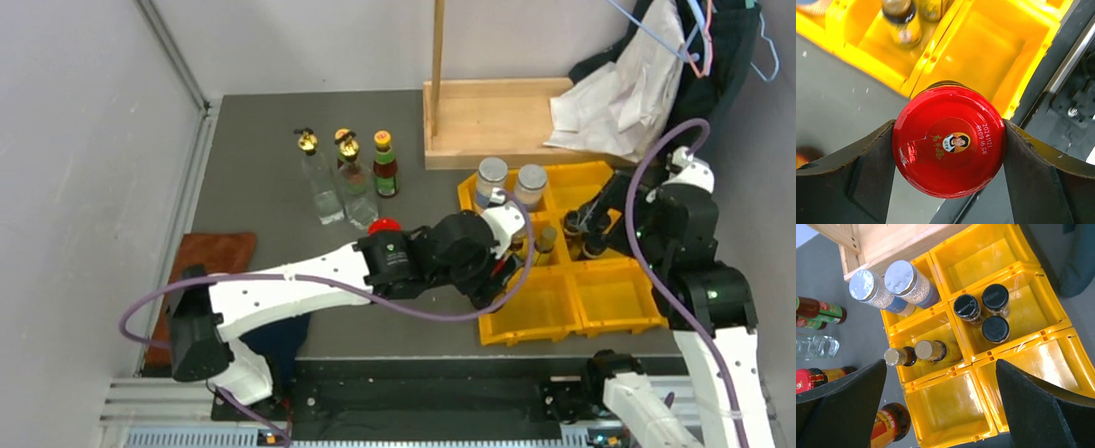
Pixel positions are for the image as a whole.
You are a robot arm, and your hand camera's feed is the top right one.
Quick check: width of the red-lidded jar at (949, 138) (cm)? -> 6.2 centimetres
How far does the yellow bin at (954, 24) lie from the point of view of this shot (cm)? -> 26.3 centimetres
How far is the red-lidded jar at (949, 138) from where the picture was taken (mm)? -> 119 millimetres
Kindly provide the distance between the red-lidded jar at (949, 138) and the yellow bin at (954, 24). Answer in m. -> 0.181 metres
